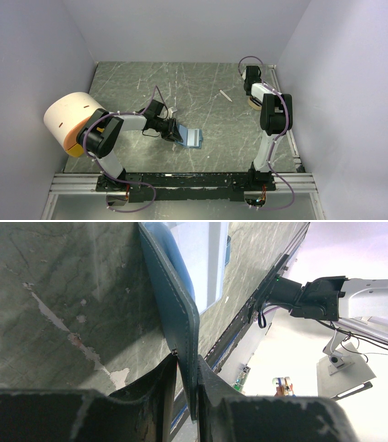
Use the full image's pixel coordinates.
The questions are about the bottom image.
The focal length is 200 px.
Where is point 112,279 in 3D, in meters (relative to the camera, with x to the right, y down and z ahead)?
(-0.043, -0.029, 0.106)

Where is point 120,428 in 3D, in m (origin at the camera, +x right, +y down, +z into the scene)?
(-0.017, 0.022, 0.046)

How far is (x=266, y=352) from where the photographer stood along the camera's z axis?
1.007 m

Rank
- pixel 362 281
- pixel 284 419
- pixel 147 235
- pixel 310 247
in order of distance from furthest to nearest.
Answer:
pixel 310 247, pixel 362 281, pixel 147 235, pixel 284 419

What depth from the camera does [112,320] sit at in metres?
0.119

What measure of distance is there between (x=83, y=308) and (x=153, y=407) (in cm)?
6.5

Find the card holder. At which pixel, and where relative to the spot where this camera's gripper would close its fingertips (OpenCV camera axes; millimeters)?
(171, 309), offset (-6, -30, -42)

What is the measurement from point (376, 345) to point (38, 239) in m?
0.917

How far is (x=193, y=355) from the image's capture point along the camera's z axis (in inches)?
3.73

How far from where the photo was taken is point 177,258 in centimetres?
11.5

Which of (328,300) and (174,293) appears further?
(328,300)

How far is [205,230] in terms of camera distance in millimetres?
149

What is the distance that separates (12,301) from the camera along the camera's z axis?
7.3cm

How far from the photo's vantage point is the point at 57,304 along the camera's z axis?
88mm

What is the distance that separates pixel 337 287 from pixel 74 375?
0.439 m

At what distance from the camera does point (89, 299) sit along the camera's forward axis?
3.93 inches

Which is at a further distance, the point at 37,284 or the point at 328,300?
the point at 328,300

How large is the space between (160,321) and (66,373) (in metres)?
0.075
